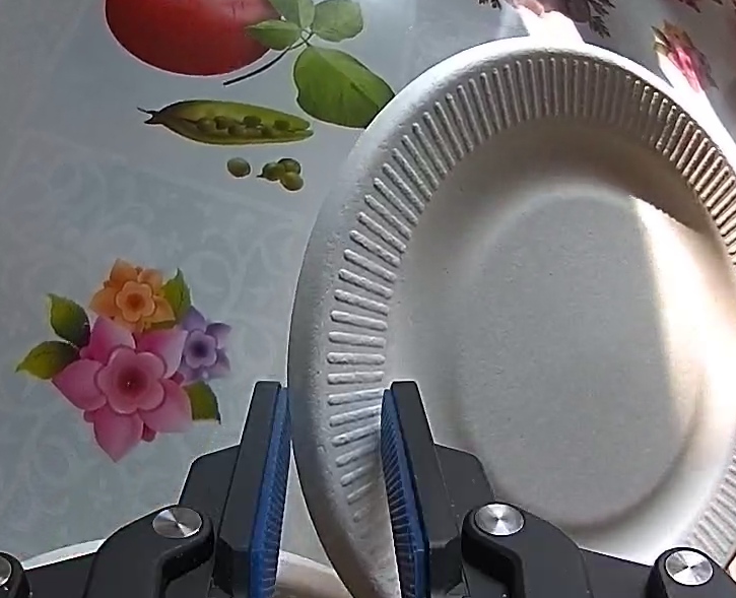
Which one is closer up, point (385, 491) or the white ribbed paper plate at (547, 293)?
point (385, 491)
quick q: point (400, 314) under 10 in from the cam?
yes
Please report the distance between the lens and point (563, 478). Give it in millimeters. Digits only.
153
